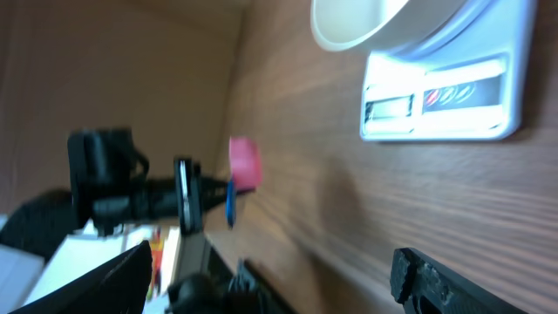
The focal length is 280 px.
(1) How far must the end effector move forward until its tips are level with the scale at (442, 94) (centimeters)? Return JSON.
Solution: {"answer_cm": 17.6}
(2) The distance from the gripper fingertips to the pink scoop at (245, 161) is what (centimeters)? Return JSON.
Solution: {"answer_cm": 26.9}
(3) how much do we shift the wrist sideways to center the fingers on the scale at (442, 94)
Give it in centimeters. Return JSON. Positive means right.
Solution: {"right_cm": 14.5}
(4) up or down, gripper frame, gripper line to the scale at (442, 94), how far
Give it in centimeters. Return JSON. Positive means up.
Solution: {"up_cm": 1.8}
